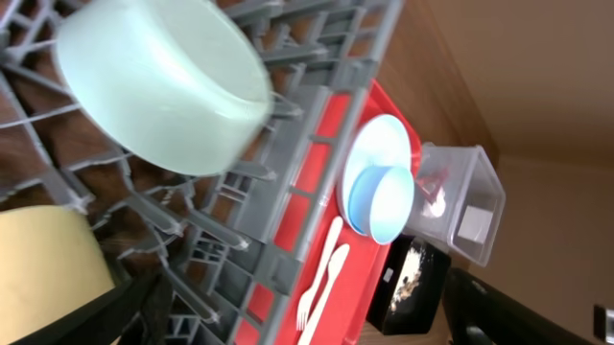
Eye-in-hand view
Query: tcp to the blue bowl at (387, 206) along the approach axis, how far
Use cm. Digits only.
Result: 35.0
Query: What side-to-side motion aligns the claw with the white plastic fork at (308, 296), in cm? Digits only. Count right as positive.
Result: 0.1
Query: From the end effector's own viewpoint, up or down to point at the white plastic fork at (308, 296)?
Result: down
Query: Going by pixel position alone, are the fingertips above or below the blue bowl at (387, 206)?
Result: below
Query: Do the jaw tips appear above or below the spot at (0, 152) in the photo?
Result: below
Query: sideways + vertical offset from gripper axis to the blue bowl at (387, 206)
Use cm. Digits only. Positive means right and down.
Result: [12.6, 19.3]
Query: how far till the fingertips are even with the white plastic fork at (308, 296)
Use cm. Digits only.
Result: 23.3
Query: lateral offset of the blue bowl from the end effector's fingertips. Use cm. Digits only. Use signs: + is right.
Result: 12.6
